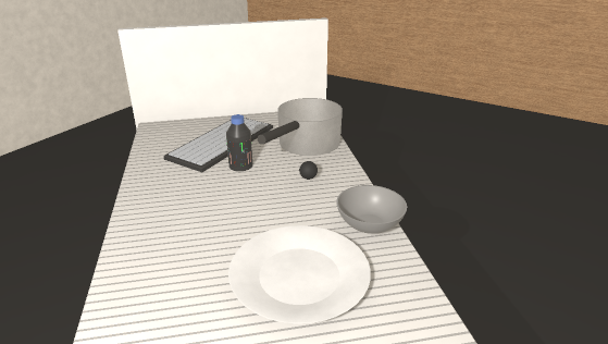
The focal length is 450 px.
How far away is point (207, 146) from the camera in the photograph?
3.858ft

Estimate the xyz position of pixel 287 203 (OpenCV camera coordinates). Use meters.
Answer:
(-0.035, 0.066, 0.972)

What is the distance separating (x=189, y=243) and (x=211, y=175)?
25.3 centimetres

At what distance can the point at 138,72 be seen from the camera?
1279 mm

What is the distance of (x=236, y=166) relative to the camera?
3.557ft

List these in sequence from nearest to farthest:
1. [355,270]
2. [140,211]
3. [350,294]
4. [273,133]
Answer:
[350,294], [355,270], [140,211], [273,133]

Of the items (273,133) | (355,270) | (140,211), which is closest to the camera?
(355,270)

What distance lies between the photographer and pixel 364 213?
93.0 cm

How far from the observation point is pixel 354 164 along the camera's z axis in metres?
1.119

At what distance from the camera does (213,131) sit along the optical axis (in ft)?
4.115

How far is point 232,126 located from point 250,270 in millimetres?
396

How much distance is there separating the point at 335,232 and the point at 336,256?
5.6 cm

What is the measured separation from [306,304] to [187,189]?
1.427 feet

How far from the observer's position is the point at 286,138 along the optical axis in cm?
116.5

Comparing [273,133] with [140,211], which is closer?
[140,211]

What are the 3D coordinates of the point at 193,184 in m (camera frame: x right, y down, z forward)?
(-0.256, 0.029, 1.038)

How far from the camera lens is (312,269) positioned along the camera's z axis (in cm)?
78.7

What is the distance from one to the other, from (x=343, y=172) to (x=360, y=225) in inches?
10.50

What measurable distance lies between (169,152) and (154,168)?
61 mm

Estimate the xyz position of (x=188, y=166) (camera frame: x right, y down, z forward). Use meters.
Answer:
(-0.282, -0.015, 1.099)

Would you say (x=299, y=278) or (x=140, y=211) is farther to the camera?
(x=140, y=211)

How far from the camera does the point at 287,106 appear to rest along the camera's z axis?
1.239 meters

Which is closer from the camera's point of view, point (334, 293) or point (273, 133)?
point (334, 293)
